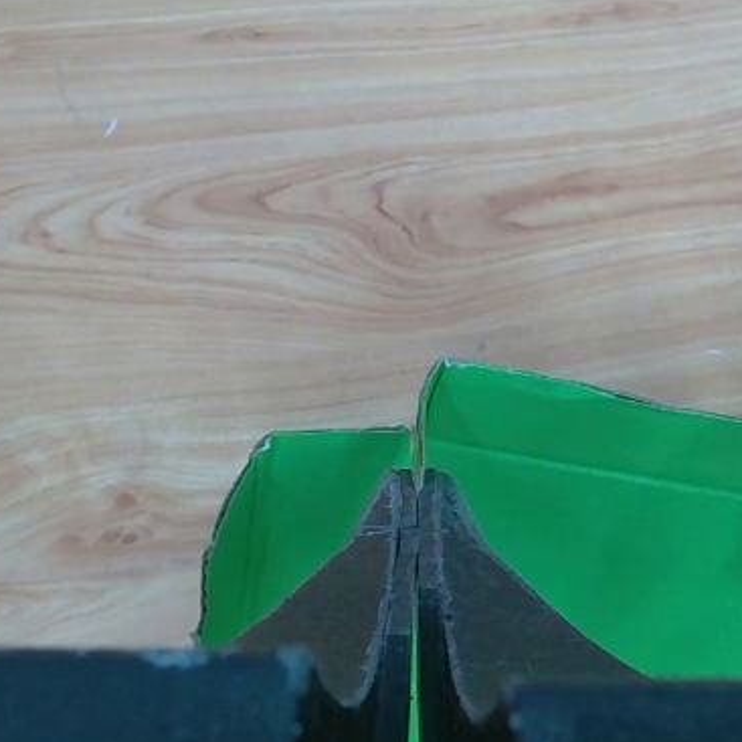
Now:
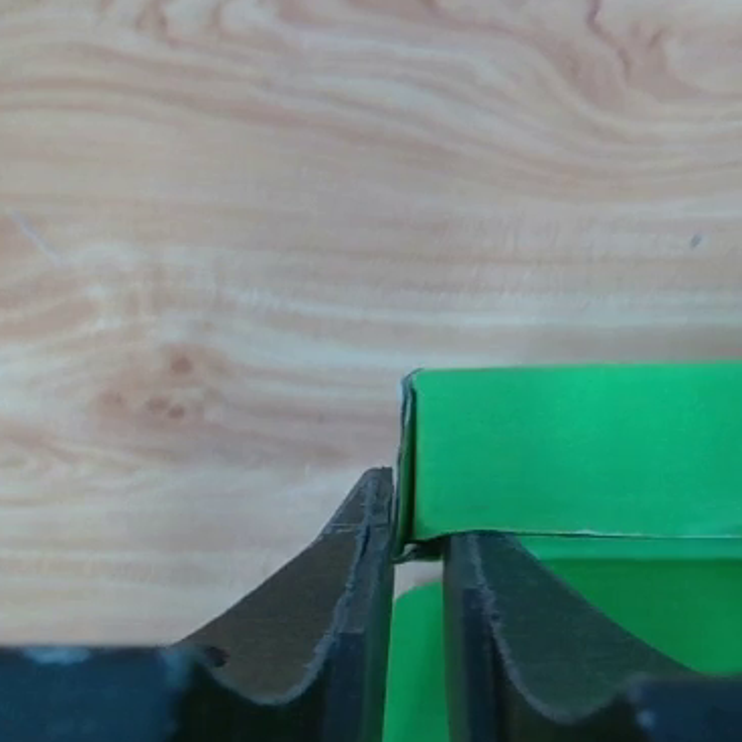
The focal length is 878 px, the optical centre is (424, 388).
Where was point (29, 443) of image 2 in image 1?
out of view
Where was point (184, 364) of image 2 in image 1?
[128, 500]
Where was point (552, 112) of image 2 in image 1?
[368, 273]
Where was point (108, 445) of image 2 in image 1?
[74, 578]
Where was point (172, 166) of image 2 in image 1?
[81, 347]
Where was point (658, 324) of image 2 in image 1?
hidden
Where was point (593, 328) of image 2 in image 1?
hidden
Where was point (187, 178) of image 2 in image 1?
[95, 355]
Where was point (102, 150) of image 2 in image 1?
[13, 342]
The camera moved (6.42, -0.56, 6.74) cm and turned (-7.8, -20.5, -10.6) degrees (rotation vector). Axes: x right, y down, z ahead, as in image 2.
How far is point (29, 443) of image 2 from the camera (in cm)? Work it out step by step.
In image 1: out of view, so can't triangulate
Estimated depth ~ 21.2 cm
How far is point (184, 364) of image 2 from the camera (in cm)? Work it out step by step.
In image 1: (128, 500)
Lens distortion: small
With the camera's turn undone = (128, 500) rotated by (7.8, 20.5, 10.6) degrees = (448, 352)
Disparity in x = 448 - 184 = 264 px
Pixels from centre = 448 - 424 = 24 px
Depth = (focal length * move right - pixels from centre * move ahead) / disparity = (878 * 6.42 - 24 * 6.74) / 264 = (5636.76 - 161.76) / 264 = 5475 / 264 = 20.7 cm
